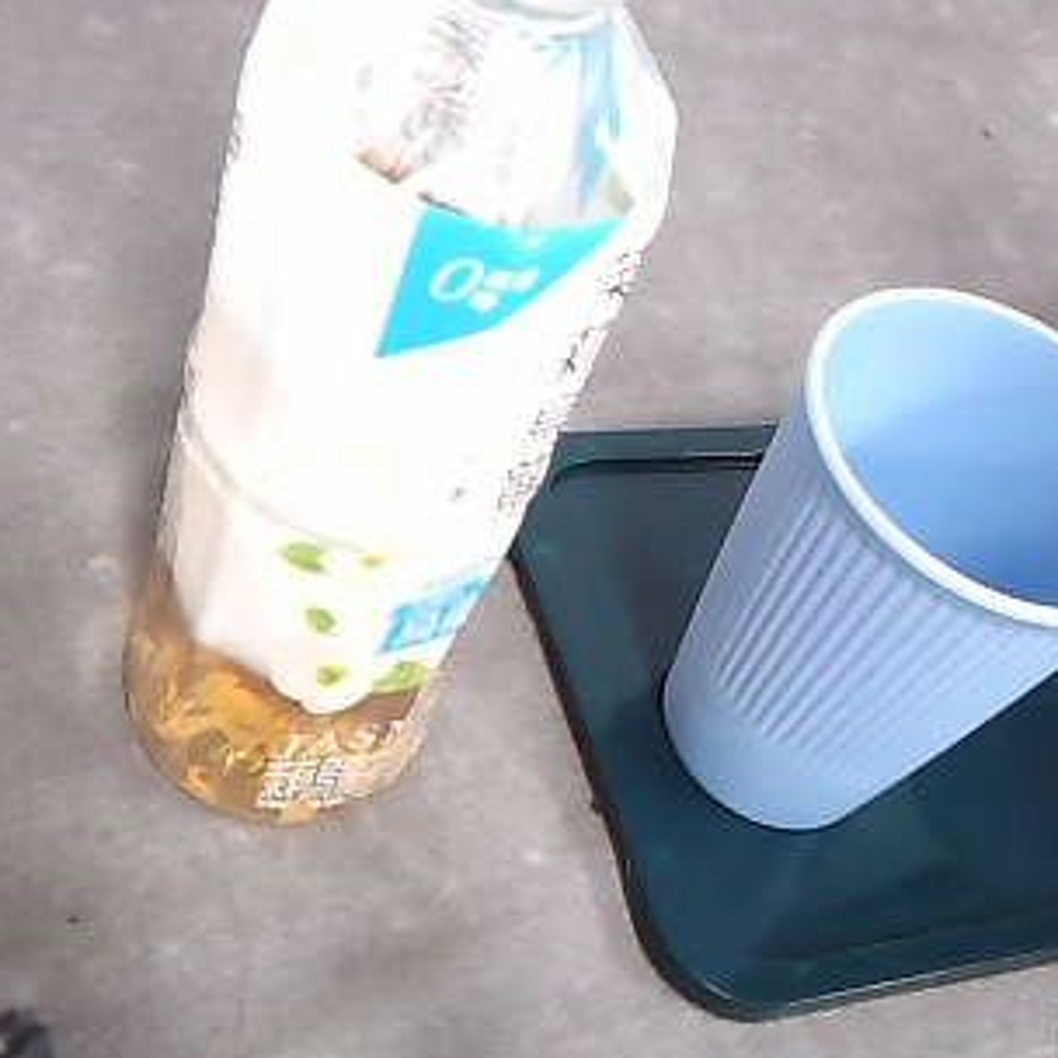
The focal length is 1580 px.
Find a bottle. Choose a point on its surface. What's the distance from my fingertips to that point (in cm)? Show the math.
Where the fingertips would meet: pixel (578, 1047), depth ≈ 12.3 cm
Bottle: pixel (457, 123), depth ≈ 20.1 cm
Forward = object depth − fingertip depth = 20.1 − 12.3 = 7.8 cm
Right of the fingertips ≈ -1.5 cm
Down from the fingertips ≈ -9.9 cm
Straight-line distance = √(forward² + right² + down²) = √(7.8² + (-1.5)² + (-9.9)²) = 12.7 cm
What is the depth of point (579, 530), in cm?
40.1
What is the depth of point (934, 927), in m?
0.37
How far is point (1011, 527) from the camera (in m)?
0.35
